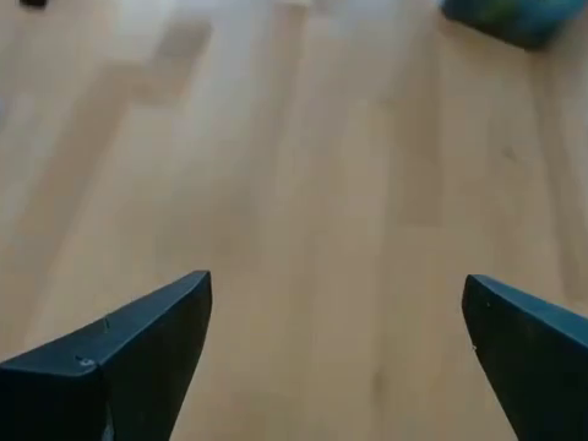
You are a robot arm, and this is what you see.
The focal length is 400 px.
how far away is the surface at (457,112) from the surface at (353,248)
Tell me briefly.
roughly 187 mm
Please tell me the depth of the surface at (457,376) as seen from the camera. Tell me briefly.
Somewhere near 277 mm.
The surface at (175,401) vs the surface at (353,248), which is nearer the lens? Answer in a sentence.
The surface at (175,401) is closer to the camera.
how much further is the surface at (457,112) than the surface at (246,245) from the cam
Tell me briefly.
81 mm farther.
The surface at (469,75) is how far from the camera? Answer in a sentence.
I'd say 414 mm.
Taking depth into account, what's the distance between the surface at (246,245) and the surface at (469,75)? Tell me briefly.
Best guess: 299 mm.
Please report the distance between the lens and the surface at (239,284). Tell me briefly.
Close to 293 mm.
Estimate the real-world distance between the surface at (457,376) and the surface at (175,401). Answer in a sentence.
It's about 242 mm.
